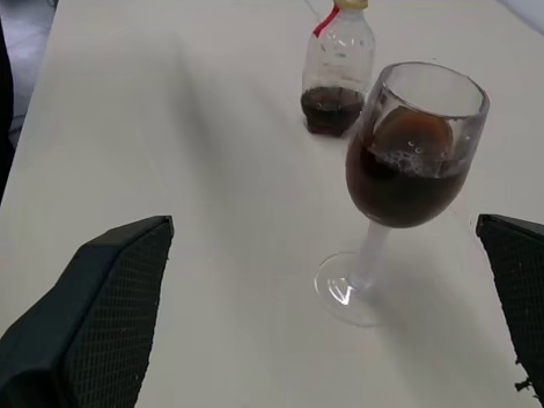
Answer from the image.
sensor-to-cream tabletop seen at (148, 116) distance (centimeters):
48.6
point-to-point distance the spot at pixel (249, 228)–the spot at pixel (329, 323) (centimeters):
10.5
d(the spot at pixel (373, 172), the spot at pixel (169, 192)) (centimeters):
21.3
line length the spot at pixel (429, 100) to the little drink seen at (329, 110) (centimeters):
21.6
